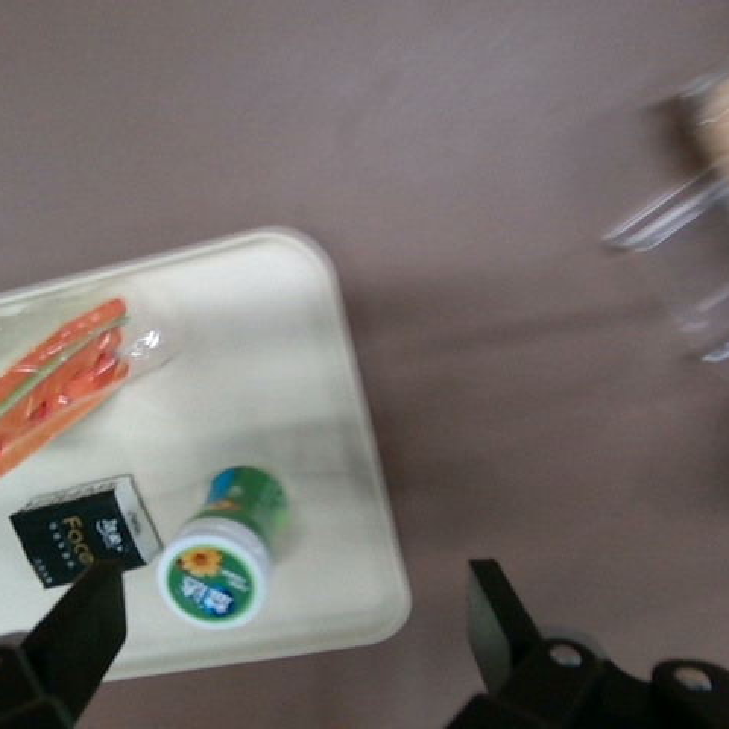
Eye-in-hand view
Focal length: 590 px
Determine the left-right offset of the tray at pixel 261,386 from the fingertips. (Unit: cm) Left: 3.6 centimetres.
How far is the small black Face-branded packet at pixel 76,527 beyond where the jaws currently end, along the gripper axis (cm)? 18.4 centimetres.
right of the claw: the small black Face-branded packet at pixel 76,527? No.
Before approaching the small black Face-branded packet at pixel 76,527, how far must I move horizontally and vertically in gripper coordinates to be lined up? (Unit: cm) Left: 14.7 centimetres, down: 6.8 centimetres.
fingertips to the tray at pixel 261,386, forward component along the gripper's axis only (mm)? 193 millimetres.
